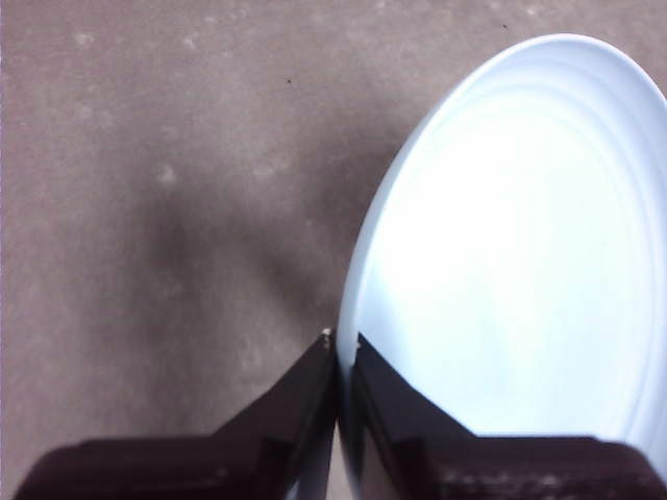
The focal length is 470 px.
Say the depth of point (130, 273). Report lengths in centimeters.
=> 32.7
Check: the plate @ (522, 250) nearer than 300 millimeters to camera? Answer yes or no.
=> Yes
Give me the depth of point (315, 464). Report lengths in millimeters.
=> 94
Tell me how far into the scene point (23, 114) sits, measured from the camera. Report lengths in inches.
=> 14.0
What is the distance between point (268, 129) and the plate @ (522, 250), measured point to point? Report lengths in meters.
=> 0.256
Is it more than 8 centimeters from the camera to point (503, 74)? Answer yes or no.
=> Yes
